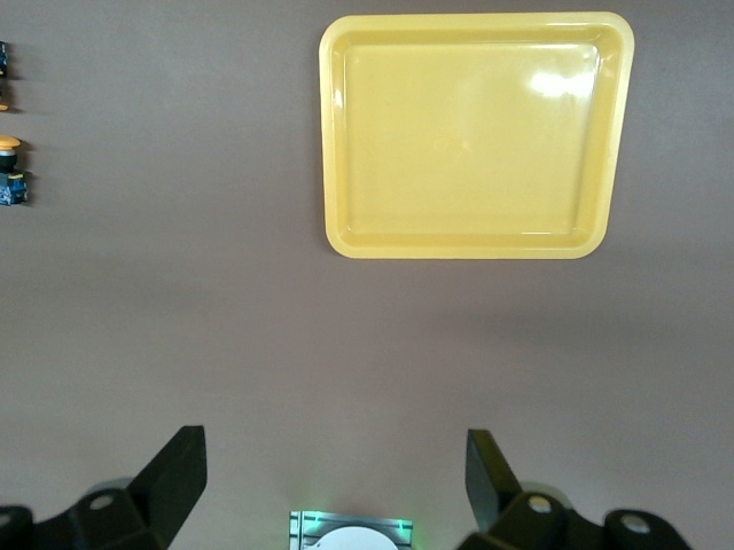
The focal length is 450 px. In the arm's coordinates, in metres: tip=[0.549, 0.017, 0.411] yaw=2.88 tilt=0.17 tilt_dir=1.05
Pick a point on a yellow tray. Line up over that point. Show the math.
Yellow tray: pixel (473, 126)
Going straight down, the gripper lands at: (372, 233)
Error right in the picture ≈ 0.119 m
Error up in the picture ≈ 0.126 m
Picture right, in the arm's axes = (cos(yaw), sin(yaw)) = (cos(2.88), sin(2.88)) = (-0.966, 0.259)
Picture up, in the arm's axes = (-sin(yaw), cos(yaw)) = (-0.259, -0.966)
Move = error right × picture right + error up × picture up = 0.119 × (-0.966, 0.259) + 0.126 × (-0.259, -0.966) = (-0.148, -0.091) m
Goal = tip + move = (0.549, 0.017) + (-0.148, -0.091) = (0.401, -0.074) m
Distance to move = √((-0.148)² + (-0.091)²) = 0.174 m
Lined up before the move (within 0.02 m)? 0.174 ≥ 0.02, so no
